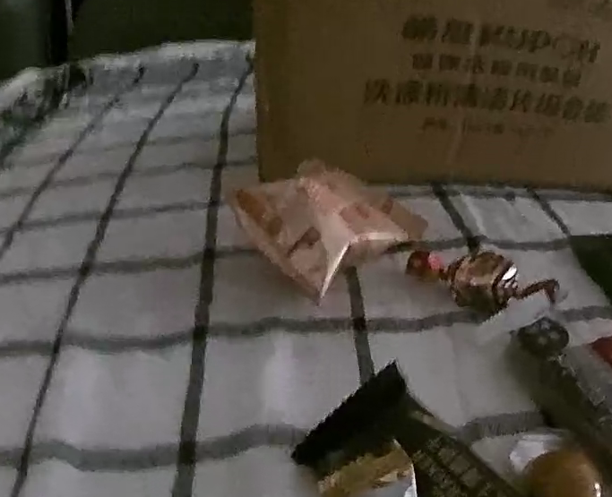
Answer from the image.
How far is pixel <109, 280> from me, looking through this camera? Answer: 233 millimetres
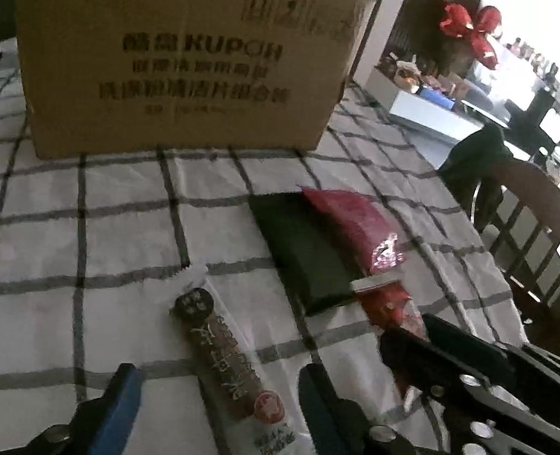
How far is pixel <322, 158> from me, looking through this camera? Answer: 292 millimetres
